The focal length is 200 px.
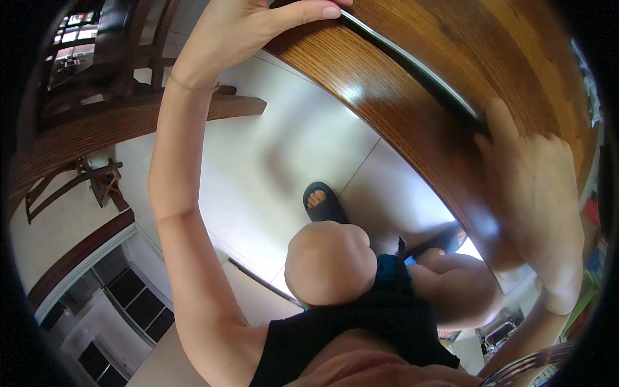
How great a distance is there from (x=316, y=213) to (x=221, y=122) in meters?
0.463

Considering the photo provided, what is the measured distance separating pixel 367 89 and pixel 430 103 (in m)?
0.049

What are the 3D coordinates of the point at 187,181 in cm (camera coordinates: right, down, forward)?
(-14.3, -1.1, 19.8)

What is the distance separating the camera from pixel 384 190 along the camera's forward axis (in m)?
0.608

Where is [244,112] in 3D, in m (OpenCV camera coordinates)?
(-0.219, -0.259, 0.588)

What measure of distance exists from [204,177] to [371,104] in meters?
0.772

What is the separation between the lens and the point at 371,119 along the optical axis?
0.134 meters

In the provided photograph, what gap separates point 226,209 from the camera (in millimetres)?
771

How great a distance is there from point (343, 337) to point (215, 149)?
2.332ft

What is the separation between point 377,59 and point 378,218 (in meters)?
0.582

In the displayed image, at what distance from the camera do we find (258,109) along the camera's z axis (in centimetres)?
58.4

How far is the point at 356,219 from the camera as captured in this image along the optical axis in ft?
2.140

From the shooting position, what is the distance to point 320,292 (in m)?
0.227

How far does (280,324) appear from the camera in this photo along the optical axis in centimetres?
23.3

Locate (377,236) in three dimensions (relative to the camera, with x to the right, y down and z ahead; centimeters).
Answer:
(23.1, 15.8, 65.1)

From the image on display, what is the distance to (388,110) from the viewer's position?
12.8cm

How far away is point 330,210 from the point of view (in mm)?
658
